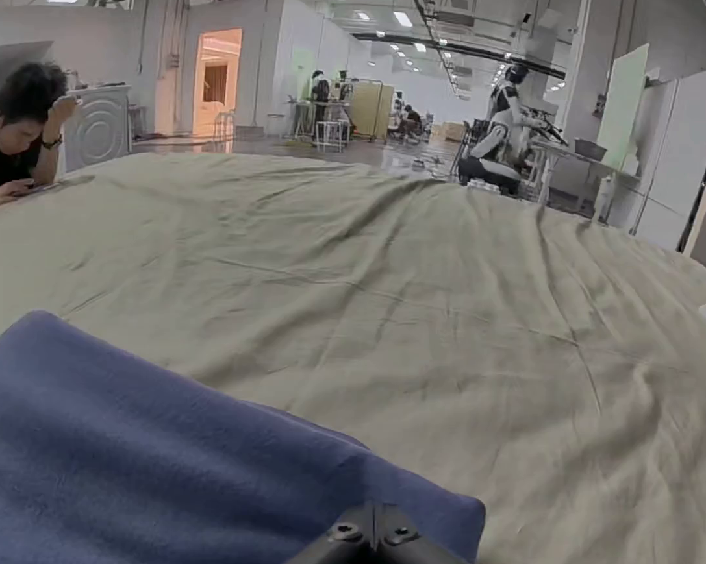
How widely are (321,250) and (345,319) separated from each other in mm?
137

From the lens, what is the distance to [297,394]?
0.199 m

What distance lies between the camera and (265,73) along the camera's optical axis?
624.3 centimetres

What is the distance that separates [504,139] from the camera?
3704mm

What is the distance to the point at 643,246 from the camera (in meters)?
0.774

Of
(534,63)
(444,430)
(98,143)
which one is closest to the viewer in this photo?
(444,430)

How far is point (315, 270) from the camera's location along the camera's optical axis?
346 millimetres

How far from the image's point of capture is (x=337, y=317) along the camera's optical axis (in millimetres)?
278

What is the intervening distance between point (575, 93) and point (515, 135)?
2.060 metres

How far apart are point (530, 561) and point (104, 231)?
20.97 inches

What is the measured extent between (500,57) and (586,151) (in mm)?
3931

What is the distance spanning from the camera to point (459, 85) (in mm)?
6075

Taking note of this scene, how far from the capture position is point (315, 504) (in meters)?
0.124

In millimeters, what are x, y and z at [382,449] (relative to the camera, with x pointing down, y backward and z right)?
(83, -171, 14)

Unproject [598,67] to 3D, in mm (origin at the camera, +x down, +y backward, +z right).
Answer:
(-3402, -4148, 3478)

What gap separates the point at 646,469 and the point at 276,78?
292.29 inches

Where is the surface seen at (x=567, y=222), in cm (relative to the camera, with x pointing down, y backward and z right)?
(-16.0, -78.1, 50.2)

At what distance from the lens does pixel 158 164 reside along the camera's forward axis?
89.4 centimetres

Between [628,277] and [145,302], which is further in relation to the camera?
[628,277]

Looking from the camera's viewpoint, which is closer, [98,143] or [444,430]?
[444,430]

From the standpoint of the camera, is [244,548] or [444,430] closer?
[244,548]

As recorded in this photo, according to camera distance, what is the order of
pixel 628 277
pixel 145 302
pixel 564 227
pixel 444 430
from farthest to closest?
pixel 564 227, pixel 628 277, pixel 145 302, pixel 444 430

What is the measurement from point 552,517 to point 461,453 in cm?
5.9
